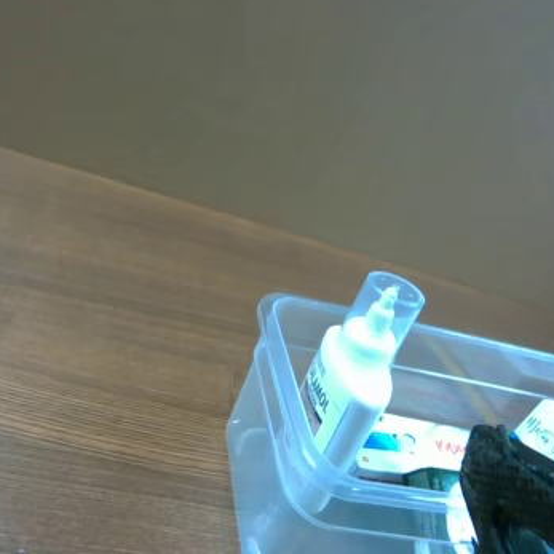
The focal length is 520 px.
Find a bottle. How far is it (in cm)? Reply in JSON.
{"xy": [348, 379], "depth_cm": 24.8}
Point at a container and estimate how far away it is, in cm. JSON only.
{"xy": [473, 380], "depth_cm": 35.4}
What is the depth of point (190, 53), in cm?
54.0
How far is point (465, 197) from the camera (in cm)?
62.5
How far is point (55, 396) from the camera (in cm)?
31.4
